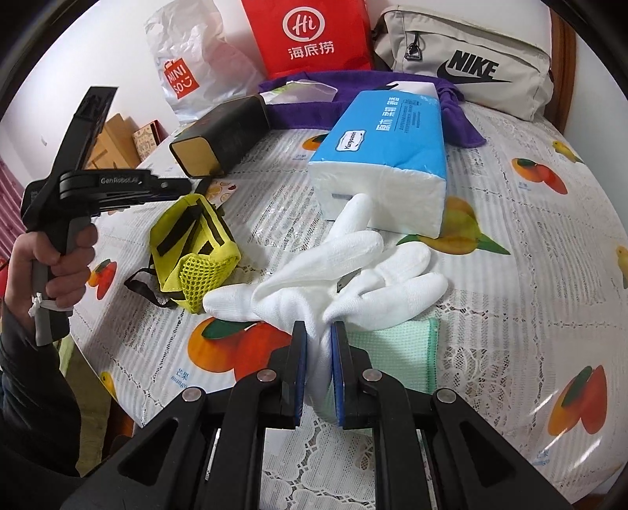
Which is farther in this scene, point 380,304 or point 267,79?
point 267,79

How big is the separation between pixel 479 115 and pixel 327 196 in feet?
1.072

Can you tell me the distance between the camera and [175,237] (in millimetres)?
190

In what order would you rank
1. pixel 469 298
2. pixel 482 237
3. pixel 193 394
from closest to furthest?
pixel 193 394
pixel 469 298
pixel 482 237

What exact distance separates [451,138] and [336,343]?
0.255 meters

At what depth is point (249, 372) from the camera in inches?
5.14

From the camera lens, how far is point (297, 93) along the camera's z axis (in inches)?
12.65

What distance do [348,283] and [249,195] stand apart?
0.497 ft

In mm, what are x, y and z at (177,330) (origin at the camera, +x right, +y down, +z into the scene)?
(-106, 48, 155)

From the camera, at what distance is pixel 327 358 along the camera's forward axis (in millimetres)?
103

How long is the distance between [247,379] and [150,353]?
136 millimetres

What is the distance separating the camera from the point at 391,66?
0.351 m

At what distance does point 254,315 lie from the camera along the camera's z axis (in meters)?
0.142

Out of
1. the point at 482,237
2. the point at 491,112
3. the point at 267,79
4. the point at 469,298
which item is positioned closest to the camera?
the point at 469,298

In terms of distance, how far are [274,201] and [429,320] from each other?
0.164 meters

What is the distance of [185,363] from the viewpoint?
0.459 feet

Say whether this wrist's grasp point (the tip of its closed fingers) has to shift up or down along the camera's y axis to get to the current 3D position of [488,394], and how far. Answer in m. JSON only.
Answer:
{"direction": "down", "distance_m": 0.033}

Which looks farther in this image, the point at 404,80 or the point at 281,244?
the point at 404,80

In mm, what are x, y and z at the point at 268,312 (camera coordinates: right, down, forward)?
(-28, 25, 128)

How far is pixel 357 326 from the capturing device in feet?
0.393

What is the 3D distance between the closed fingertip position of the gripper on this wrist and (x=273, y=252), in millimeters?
76

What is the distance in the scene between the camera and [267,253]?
17.8 centimetres

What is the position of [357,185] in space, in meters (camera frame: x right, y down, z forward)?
(0.024, -0.051, 0.145)

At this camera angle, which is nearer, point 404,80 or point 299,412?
point 299,412

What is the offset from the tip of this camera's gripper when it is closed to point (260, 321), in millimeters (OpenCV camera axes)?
(-39, -2, 19)

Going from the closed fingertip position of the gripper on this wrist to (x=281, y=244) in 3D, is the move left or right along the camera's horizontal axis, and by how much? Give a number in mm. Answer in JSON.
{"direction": "left", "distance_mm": 29}

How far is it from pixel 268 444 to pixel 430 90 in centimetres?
38.1
